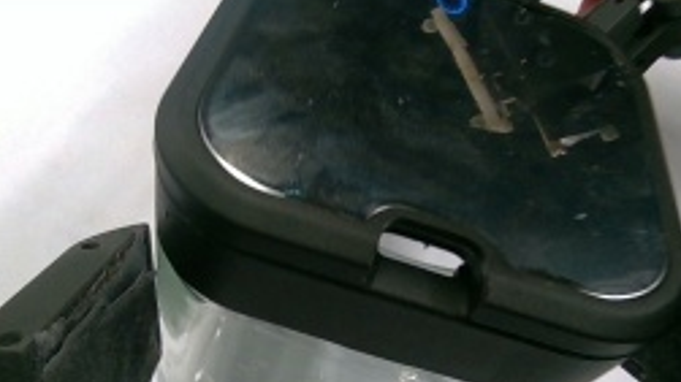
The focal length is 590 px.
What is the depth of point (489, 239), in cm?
7.6
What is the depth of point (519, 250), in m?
0.076
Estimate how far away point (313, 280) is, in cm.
7.5
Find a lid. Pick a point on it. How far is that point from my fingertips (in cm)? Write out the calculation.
Where the fingertips would meet: pixel (386, 259), depth: about 11.2 cm
Lid: pixel (411, 163), depth: about 8.1 cm
Ahead = object depth - fingertip depth = 8.1 - 11.2 = -3.1 cm
Right of the fingertips: about 0.1 cm
Down from the fingertips: about -1.4 cm
Total distance = sqrt(ahead^2 + right^2 + down^2) = sqrt((-3.1)^2 + 0.1^2 + (-1.4)^2) = 3.4 cm
